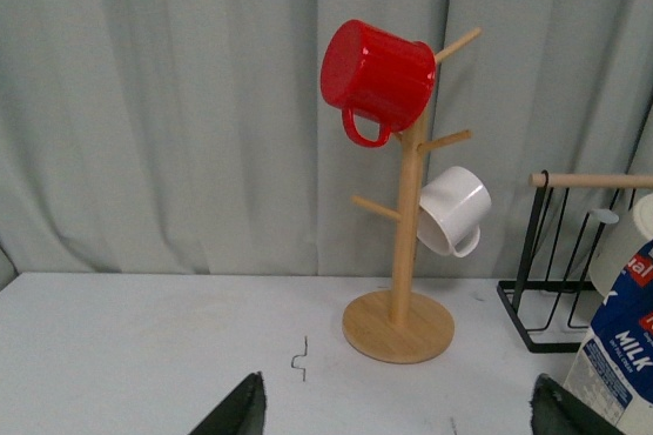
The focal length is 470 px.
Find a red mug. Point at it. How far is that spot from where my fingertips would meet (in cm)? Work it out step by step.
Where the fingertips would meet: pixel (387, 377), depth ≈ 10.2 cm
Red mug: pixel (376, 74), depth ≈ 34.0 cm
Ahead = object depth − fingertip depth = 34.0 − 10.2 = 23.8 cm
Right of the fingertips ≈ 1.3 cm
Down from the fingertips ≈ -17.0 cm
Straight-line distance = √(ahead² + right² + down²) = √(23.8² + 1.3² + (-17.0)²) = 29.3 cm
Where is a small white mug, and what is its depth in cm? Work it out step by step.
Pixel: (455, 201)
Edge pixels: (437, 253), (465, 170)
Apparent span = √((465 − 437)² + (253 − 170)²) = 88 px
Real span ≈ 9.0 cm
Distance = focal length × real span ÷ apparent span = 470 × 9.0 ÷ 88 = 48.1 cm
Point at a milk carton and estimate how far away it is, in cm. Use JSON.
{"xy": [647, 366], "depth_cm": 30.2}
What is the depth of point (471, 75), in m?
0.457
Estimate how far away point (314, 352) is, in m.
0.500
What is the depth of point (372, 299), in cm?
56.1
